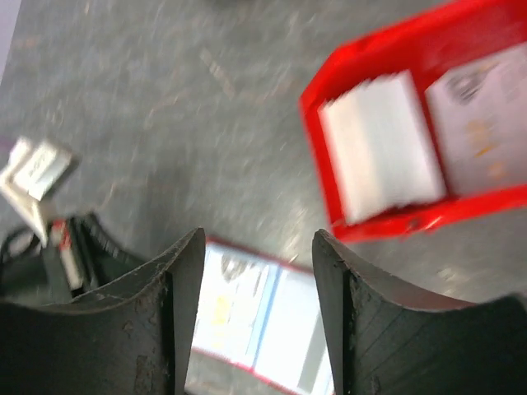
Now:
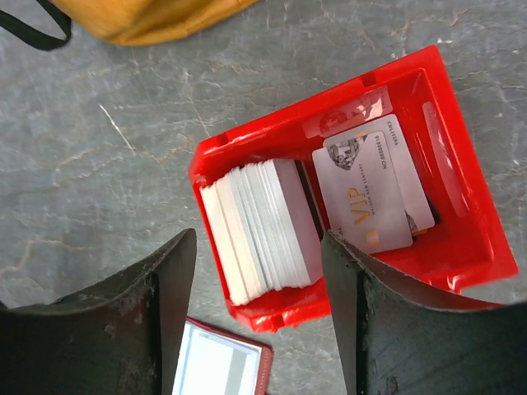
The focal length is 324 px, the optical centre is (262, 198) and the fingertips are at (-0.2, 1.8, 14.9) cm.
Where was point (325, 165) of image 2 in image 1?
[443, 99]
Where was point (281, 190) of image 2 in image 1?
[407, 108]
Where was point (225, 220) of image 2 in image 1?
[347, 137]
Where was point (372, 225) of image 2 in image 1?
[497, 158]
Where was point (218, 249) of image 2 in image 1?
[339, 166]
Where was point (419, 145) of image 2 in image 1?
out of view
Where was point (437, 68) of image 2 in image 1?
out of view
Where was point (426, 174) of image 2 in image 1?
out of view
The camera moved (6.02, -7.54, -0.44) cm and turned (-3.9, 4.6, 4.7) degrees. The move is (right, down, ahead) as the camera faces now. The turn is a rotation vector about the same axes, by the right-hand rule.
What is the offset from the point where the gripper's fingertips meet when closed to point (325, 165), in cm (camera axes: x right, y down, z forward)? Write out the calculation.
Match in image 1: (443, 99)
Lens distortion: small
Corrected for the turn = (443, 99) rotated by (3.9, -4.6, -4.7) degrees = (405, 65)
Shift in y = 65 - 165 = -100 px
Pixels from centre = 65 - 198 = -133 px
Depth = (focal length * move down - pixels from centre * move ahead) / shift = (324 * (-7.54) - (-133) * (-0.44)) / (-100) = (-2442.96 - 58.52) / (-100) = -2501.48 / (-100) = 25.0 cm
Right of the camera = (x - centre x) * depth / focal length = (325 - 262) * 25.0 / 324 = 4.9 cm
Down from the camera = (y - centre y) * depth / focal length = (165 - 198) * 25.0 / 324 = -2.5 cm
From the fingertips = (right, down, depth) - fingertips = (4.9, -2.5, 25.0) - (-0.2, 1.8, 14.9) = (5.1, -4.3, 10.1) cm
Between the fingers? no
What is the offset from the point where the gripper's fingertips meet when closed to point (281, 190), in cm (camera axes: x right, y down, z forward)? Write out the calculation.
Match in image 1: (407, 108)
Lens distortion: small
Corrected for the turn = (407, 108) rotated by (3.9, -4.6, -4.7) degrees = (371, 76)
Shift in y = 76 - 190 = -114 px
Pixels from centre = 76 - 198 = -122 px
Depth = (focal length * move down - pixels from centre * move ahead) / shift = (324 * (-7.54) - (-122) * (-0.44)) / (-114) = (-2442.96 - 53.68) / (-114) = -2496.64 / (-114) = 21.9 cm
Right of the camera = (x - centre x) * depth / focal length = (281 - 262) * 21.9 / 324 = 1.3 cm
Down from the camera = (y - centre y) * depth / focal length = (190 - 198) * 21.9 / 324 = -0.5 cm
From the fingertips = (right, down, depth) - fingertips = (1.3, -0.5, 21.9) - (-0.2, 1.8, 14.9) = (1.5, -2.3, 7.0) cm
Between the fingers? no
